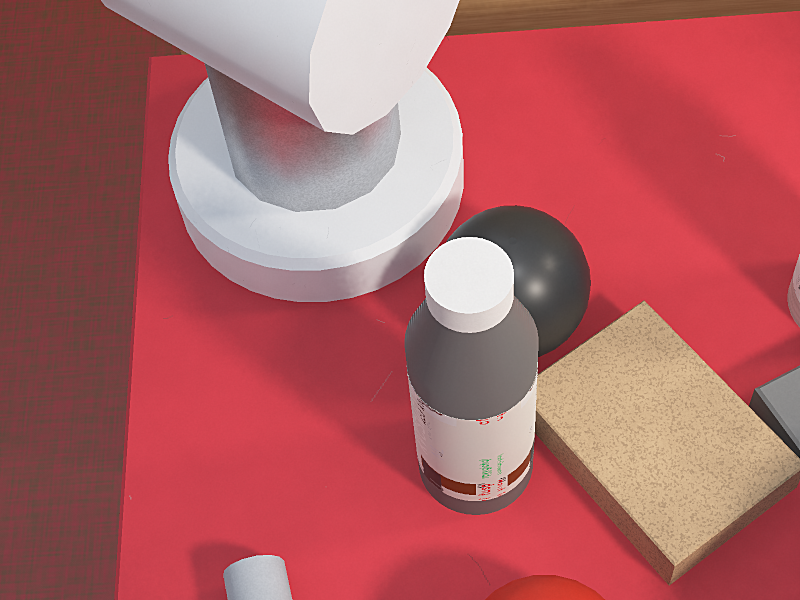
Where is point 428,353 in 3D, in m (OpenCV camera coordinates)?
(0.010, 0.019, 0.503)

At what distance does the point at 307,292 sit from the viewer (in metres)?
0.644

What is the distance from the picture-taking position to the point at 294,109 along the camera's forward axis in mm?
536

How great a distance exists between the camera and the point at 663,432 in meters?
0.586

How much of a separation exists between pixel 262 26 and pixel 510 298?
0.428 ft

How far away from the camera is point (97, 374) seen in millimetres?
1565

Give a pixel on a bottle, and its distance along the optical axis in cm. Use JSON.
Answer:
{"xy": [472, 379], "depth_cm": 50.1}

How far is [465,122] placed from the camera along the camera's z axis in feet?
2.305

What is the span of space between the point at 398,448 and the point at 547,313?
0.291 feet

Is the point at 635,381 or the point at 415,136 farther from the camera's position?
the point at 415,136

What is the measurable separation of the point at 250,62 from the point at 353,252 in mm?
128

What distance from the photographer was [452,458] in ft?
1.815

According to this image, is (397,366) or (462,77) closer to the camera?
(397,366)

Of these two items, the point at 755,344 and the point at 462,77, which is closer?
the point at 755,344

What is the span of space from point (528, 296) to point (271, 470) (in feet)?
0.439

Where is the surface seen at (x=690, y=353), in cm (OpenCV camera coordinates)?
(12.2, 2.2, 60.4)

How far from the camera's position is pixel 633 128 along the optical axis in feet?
2.279

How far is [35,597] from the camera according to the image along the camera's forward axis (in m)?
1.439
